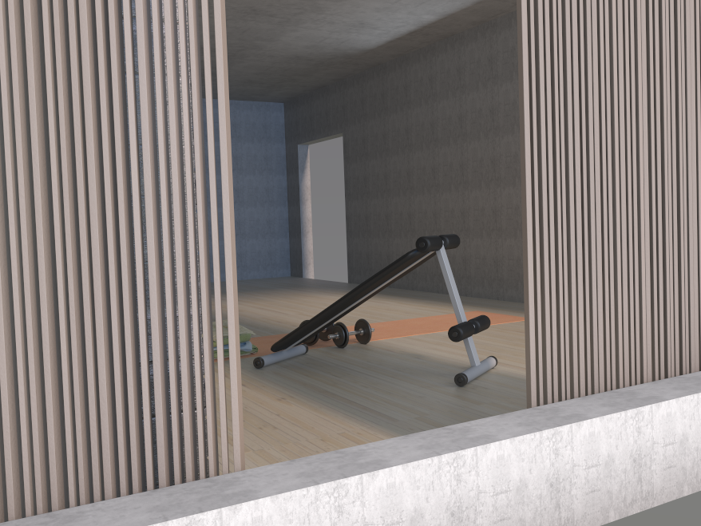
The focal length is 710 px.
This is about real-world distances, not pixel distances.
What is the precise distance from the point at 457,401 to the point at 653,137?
4.79 ft

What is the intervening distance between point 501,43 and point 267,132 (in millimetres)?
5125

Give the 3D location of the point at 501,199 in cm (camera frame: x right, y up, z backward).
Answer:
(149, 62, -695)

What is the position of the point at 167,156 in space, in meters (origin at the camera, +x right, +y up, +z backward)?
(-0.42, 0.24, -1.61)

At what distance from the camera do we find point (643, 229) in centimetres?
237

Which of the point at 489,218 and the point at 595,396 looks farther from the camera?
the point at 489,218

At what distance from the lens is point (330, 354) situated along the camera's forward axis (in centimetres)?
449

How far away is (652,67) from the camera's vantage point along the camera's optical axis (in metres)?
2.37

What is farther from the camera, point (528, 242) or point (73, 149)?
point (528, 242)

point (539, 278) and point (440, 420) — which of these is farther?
point (440, 420)

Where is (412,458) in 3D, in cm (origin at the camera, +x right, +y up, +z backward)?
(15, -47, -171)

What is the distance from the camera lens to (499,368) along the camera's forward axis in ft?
12.8

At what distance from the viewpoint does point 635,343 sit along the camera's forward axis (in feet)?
7.80

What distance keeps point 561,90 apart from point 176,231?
127cm

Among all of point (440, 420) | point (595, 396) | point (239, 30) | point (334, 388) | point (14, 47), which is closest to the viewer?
point (14, 47)

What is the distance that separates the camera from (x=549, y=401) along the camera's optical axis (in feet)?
7.17

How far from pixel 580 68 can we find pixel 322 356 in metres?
2.69

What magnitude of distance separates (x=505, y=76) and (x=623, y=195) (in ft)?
15.7

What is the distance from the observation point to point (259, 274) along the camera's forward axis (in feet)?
36.5

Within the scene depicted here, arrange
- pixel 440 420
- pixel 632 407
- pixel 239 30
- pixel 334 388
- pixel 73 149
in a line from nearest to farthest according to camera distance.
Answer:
pixel 73 149 → pixel 632 407 → pixel 440 420 → pixel 334 388 → pixel 239 30

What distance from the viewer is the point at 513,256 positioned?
6847 mm

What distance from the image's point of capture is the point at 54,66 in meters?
1.48

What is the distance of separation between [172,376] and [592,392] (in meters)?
1.39
